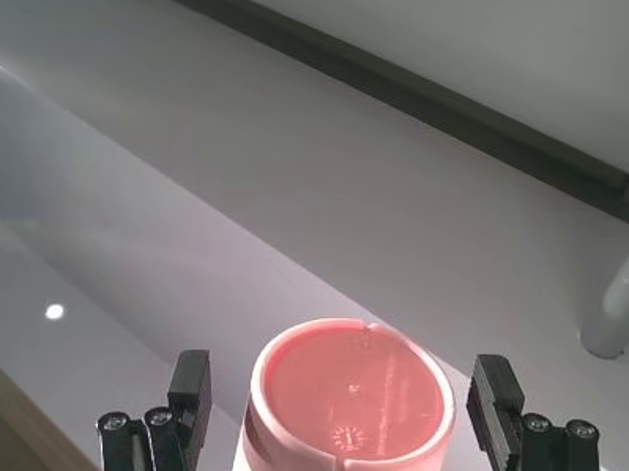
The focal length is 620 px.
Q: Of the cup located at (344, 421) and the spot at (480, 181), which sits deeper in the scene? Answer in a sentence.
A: I'd go with the spot at (480, 181).
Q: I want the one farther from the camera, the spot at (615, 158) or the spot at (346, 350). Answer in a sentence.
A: The spot at (615, 158) sits farther back.
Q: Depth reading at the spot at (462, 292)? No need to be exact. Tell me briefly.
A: 0.74 m.
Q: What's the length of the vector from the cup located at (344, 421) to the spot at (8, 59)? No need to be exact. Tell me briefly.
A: Straight line: 1.08 m.
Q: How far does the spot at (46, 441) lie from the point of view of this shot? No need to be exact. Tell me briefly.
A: Approximately 1.19 m.
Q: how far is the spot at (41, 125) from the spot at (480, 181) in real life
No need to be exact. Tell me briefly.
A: Estimated: 0.70 m.
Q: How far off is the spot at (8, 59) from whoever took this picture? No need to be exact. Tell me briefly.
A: Close to 1.04 m.
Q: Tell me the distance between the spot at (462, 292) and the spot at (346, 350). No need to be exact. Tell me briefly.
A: roughly 0.59 m
